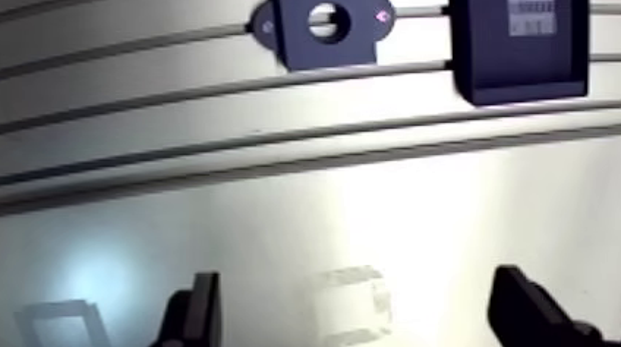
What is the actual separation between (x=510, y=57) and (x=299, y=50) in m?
0.198

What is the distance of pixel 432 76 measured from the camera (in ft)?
1.621

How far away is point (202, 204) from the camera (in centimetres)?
49.8

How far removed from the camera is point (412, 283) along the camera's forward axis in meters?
0.566

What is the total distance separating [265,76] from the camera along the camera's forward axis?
0.473 m

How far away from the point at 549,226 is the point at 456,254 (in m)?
0.111

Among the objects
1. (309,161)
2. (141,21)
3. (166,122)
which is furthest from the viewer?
(309,161)

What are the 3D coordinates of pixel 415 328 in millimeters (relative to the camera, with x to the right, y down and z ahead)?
(116, 167, 590)

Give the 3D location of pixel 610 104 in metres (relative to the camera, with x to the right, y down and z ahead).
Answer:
(0.318, -0.077, 0.533)

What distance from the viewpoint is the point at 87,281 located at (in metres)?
0.510

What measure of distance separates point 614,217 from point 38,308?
24.80 inches

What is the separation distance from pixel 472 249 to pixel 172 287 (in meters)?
0.305

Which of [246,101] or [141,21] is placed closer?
[141,21]

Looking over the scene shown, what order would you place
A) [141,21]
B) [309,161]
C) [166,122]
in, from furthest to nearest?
[309,161] > [166,122] > [141,21]

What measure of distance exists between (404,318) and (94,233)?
33.0cm

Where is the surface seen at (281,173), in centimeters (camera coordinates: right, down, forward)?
(-2.5, 0.0, 49.9)

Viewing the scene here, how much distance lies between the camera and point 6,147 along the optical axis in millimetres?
461

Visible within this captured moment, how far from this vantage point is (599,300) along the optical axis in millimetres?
614

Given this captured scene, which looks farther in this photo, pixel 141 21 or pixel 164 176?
pixel 164 176

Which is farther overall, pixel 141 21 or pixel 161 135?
pixel 161 135

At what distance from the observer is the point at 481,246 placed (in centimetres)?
56.0

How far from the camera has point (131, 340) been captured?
540 mm

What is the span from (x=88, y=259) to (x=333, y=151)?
0.252m
